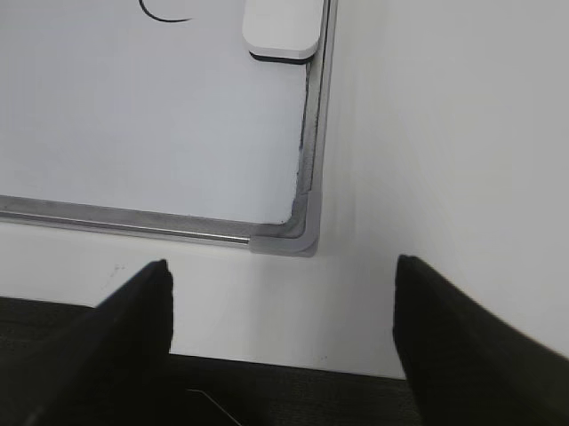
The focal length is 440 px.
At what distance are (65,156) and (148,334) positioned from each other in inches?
10.82

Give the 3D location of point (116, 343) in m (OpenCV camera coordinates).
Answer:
(-0.032, 0.028, 0.083)

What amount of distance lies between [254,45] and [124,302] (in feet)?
0.920

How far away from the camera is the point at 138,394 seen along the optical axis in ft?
0.311

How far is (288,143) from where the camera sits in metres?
0.329

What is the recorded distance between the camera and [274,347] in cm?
28.9

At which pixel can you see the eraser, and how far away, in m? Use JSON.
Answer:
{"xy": [282, 27], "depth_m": 0.338}

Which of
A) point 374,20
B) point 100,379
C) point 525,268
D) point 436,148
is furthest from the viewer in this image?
point 374,20

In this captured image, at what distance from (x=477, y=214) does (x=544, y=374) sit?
268 mm

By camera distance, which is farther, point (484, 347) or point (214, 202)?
point (214, 202)

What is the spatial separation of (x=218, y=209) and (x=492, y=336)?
9.79 inches

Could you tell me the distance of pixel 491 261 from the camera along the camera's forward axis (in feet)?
1.005

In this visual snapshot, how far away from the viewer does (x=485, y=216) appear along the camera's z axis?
1.040ft

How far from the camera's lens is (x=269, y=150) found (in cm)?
32.7

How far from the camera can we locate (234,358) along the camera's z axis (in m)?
0.287

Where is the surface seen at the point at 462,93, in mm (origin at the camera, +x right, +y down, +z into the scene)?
(141, -83, 352)

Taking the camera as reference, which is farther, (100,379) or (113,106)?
(113,106)

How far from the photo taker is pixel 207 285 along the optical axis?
0.997 ft
